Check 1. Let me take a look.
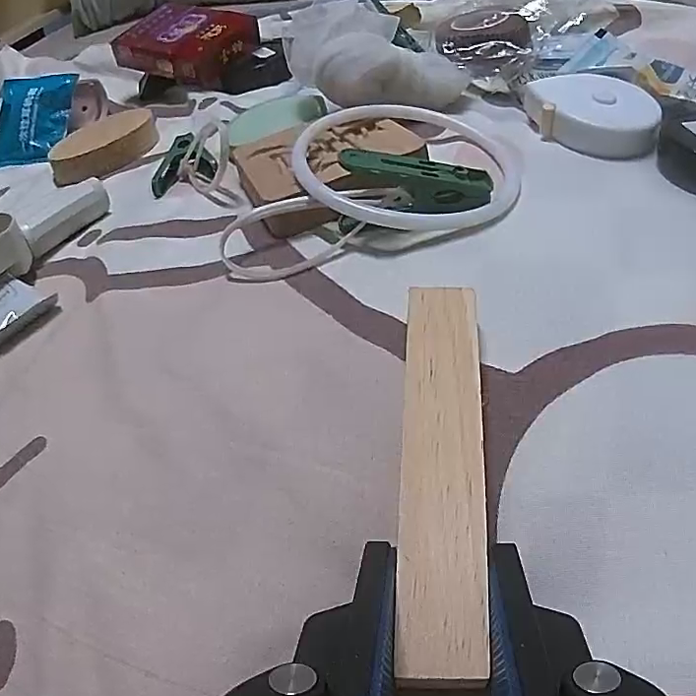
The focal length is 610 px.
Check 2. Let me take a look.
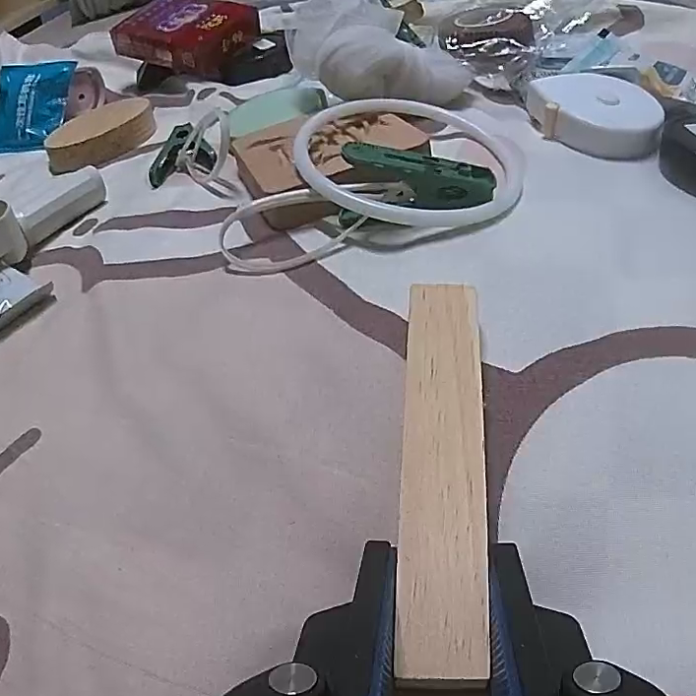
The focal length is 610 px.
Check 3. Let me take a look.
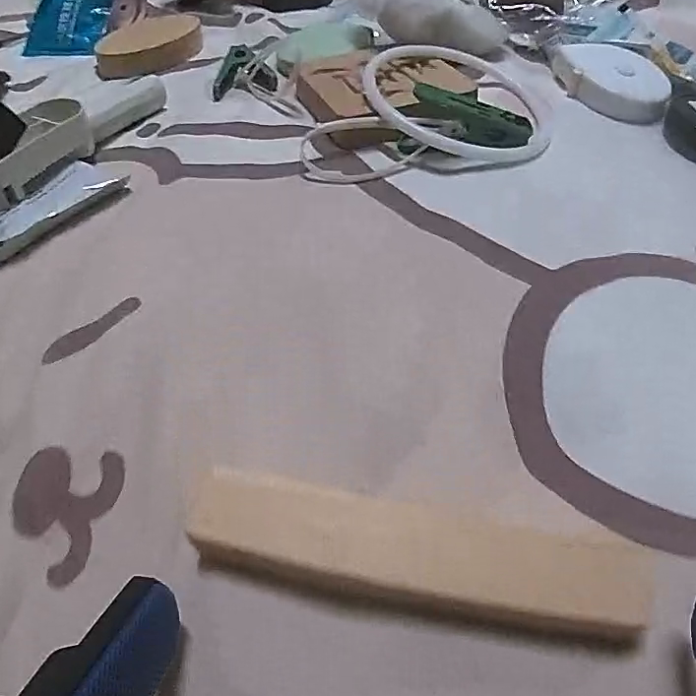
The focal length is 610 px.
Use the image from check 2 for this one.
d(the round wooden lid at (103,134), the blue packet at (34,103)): 108 millimetres.
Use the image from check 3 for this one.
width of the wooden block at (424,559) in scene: 22 millimetres.
